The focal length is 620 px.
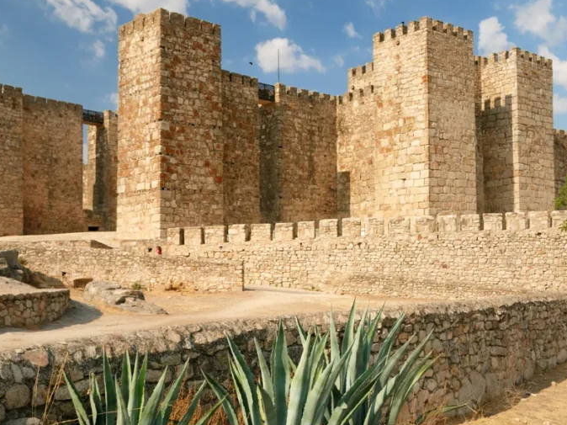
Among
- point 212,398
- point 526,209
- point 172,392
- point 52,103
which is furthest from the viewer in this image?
point 52,103

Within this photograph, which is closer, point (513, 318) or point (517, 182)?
point (513, 318)

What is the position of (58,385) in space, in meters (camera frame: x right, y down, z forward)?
(-1.20, 0.93, 3.40)

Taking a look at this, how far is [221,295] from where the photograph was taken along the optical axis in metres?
14.7

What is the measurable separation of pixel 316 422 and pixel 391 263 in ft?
42.6

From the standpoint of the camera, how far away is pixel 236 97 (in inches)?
868

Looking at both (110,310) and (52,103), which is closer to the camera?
(110,310)

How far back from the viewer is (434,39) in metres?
18.0

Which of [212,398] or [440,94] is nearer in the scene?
[212,398]

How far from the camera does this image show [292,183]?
2309 cm

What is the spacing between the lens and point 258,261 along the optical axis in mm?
18142

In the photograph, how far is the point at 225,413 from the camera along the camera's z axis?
3755mm

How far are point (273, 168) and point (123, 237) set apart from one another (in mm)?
6177

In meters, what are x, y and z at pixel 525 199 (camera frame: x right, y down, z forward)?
(7.63, -0.41, 19.18)

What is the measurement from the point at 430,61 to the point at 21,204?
16.3 m

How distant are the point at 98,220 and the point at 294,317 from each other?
2456cm

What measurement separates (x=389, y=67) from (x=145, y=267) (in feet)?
30.5

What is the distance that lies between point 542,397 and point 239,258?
37.8 ft

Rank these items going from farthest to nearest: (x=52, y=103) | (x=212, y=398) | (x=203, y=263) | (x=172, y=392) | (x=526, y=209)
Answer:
(x=52, y=103) > (x=526, y=209) > (x=203, y=263) > (x=212, y=398) > (x=172, y=392)

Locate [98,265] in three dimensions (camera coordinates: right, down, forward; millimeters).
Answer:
(-4947, 1430, 17069)

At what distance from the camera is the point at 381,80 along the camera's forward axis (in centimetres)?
1927

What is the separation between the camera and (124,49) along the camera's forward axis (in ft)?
66.1

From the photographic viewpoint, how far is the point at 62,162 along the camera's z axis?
26.4 meters
